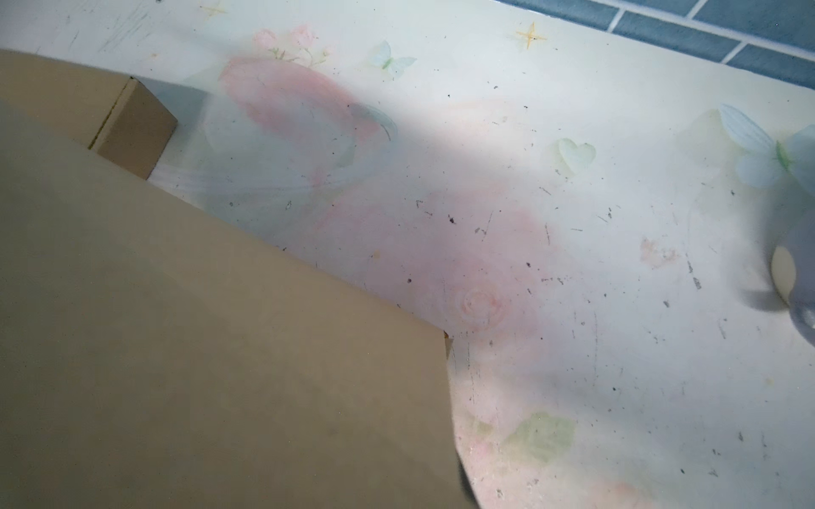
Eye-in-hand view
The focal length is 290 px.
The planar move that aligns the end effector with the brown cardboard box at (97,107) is 23.3cm to the left and 9.1cm up.
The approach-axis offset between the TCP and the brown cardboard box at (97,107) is 18.2cm.
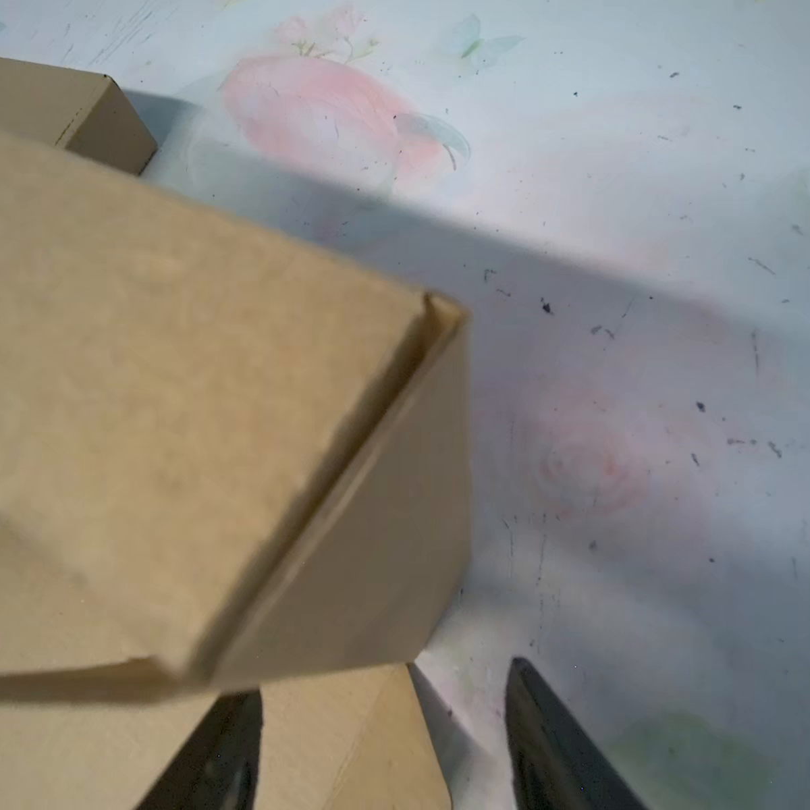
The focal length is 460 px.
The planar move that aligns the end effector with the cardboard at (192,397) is 2.2cm to the left and 6.4cm up.
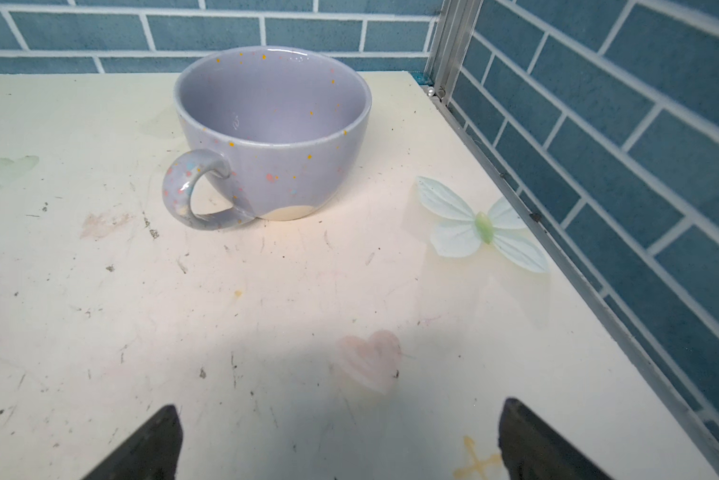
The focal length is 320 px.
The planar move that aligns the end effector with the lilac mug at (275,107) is 4.4cm to the left and 5.8cm up.
